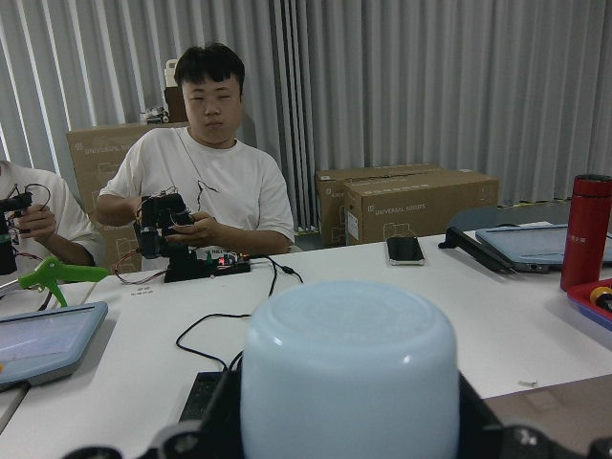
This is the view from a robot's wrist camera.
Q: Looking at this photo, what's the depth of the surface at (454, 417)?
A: Approximately 0.12 meters.
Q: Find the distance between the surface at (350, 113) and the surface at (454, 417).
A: Approximately 3.37 meters.
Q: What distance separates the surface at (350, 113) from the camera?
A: Approximately 3.35 meters.
